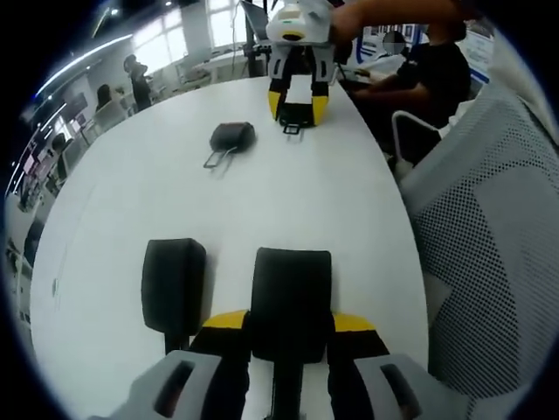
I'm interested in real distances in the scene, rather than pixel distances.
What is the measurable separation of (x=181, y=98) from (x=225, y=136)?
379 mm

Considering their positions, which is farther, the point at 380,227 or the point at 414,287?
the point at 380,227

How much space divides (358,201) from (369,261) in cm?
6.3

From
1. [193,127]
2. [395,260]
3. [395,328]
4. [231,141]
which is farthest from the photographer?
[193,127]

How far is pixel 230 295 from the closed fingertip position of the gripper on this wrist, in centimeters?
5.1

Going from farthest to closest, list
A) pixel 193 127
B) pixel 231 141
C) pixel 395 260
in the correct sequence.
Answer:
pixel 193 127, pixel 231 141, pixel 395 260

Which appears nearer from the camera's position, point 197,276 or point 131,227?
point 197,276

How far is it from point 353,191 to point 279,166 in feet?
0.284

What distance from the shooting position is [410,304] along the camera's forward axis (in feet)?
0.405

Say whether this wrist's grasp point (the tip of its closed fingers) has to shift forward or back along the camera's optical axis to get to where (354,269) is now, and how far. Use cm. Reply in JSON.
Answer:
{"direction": "forward", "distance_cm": 2.7}

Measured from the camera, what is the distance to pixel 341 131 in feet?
0.803

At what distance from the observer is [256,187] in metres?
0.188

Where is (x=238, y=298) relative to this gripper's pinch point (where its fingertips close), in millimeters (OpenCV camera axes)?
(-41, 1, 16)

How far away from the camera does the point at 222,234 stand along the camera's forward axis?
160mm

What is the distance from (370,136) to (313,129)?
0.091 m

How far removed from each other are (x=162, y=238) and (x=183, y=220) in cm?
3.0

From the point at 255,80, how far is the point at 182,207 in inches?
17.34

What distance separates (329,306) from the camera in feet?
0.322

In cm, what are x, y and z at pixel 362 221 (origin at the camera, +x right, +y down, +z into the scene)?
(7.2, 0.0, 16.6)

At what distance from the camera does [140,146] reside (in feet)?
0.849

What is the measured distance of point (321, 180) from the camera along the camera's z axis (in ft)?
0.630

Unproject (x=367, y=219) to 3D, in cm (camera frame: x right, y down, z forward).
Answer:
(7.8, -0.3, 16.7)

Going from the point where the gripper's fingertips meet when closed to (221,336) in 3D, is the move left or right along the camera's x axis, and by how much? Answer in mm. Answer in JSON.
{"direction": "left", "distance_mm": 35}

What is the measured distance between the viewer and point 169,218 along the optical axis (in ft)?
0.559

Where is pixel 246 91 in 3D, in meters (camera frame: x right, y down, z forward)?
(-0.092, -0.303, 0.346)

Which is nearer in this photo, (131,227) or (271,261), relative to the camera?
(271,261)

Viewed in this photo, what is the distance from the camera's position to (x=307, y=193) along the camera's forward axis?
0.599ft
